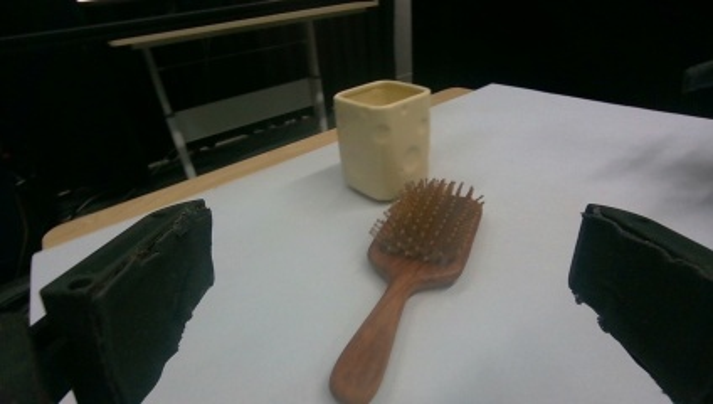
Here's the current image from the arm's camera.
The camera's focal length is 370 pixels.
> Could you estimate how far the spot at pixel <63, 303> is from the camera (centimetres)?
About 5.5 cm
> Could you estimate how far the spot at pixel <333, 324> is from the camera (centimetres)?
About 27.5 cm
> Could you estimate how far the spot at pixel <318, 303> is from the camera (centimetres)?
About 29.4 cm
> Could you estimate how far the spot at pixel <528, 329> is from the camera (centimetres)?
About 25.7 cm
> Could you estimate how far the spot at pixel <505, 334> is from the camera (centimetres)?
About 25.5 cm
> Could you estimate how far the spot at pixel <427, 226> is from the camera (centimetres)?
About 31.7 cm
